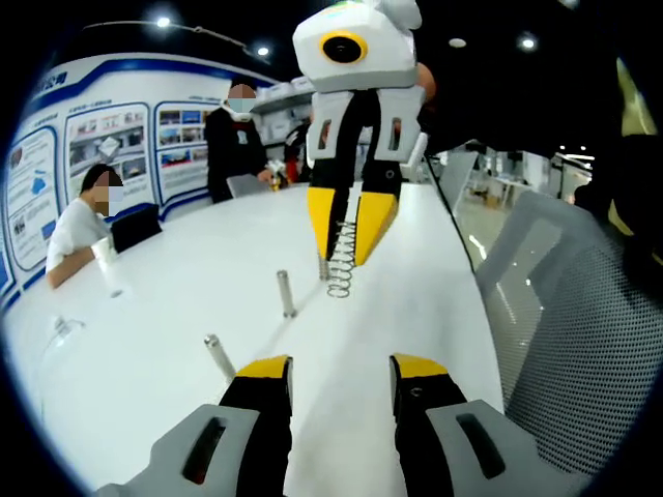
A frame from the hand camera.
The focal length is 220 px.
In camera coordinates, point <185, 327> has a depth of 21.6 cm.
The distance of the pin near <283, 294> from point <325, 98> is about 19.3 cm.
Point <455, 331> lies at roughly 20.3 cm from the camera.
The pin near <283, 294> appears at a camera distance of 22.9 cm.
Point <296, 96> sits 214.2 cm from the camera.
The camera sees point <325, 98> at a depth of 13.7 cm.
Point <283, 210> appears at a camera distance of 77.3 cm.
